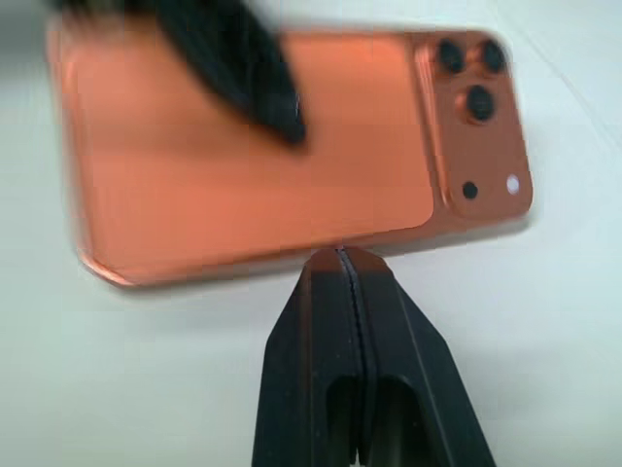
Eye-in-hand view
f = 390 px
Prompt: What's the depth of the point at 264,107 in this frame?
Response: 11.7 cm.

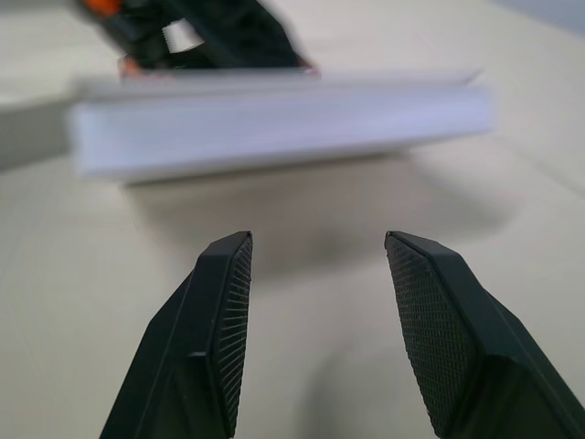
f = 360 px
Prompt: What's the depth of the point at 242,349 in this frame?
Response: 7.7 cm.

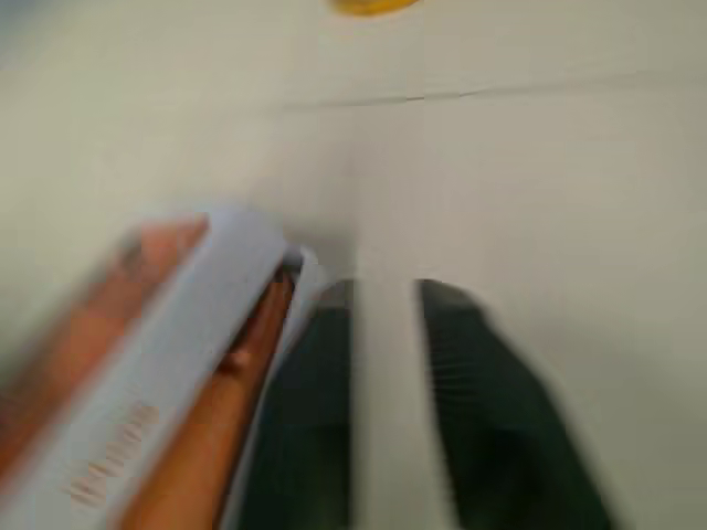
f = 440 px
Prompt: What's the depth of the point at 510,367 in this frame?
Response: 6.9 cm.

